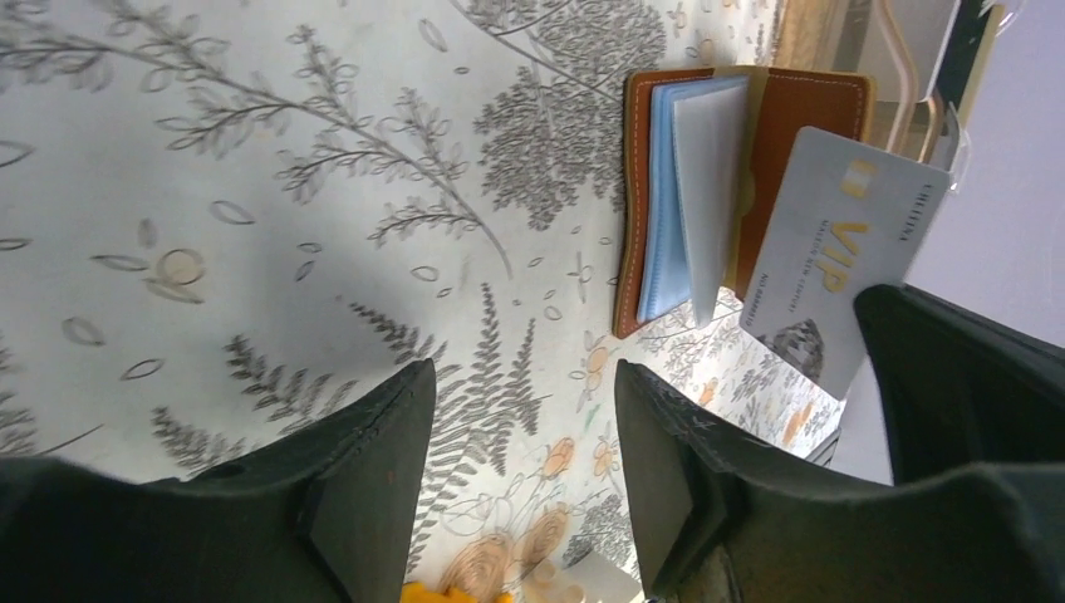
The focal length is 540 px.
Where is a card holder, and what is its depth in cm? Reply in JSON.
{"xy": [796, 99], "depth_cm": 20.3}
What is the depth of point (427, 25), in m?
0.127
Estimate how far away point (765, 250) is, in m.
0.210
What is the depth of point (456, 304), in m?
0.160
